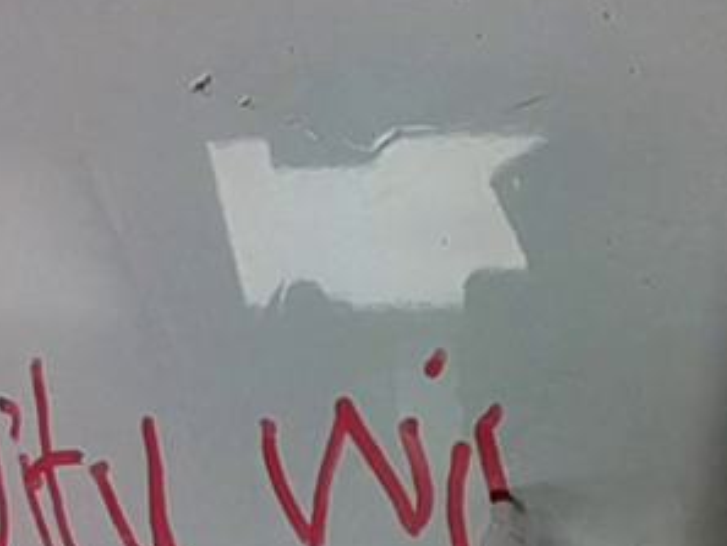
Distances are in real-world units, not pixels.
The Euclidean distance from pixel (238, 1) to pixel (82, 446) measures 0.091m.
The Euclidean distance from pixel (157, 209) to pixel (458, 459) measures 0.068m.
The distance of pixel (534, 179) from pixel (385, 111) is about 0.026m.
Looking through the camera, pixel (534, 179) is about 0.127m away.
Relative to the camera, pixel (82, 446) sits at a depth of 0.163m.
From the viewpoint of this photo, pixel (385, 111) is 0.132m away.
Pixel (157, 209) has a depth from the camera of 0.147m.
